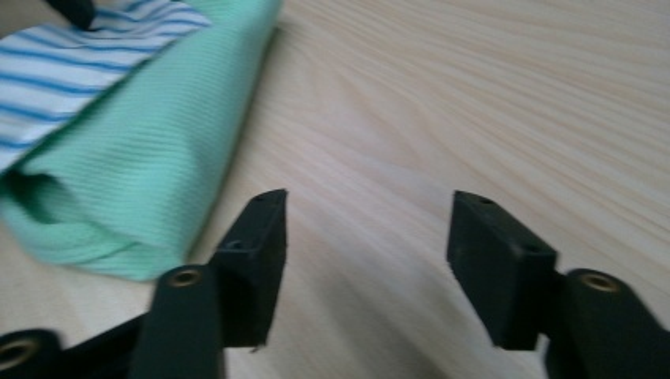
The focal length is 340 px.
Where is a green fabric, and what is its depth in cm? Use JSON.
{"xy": [108, 195], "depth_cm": 12.5}
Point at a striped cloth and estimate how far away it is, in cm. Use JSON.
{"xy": [63, 63], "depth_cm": 14.5}
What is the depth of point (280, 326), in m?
0.117
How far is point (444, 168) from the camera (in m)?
0.142
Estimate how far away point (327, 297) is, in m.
0.120
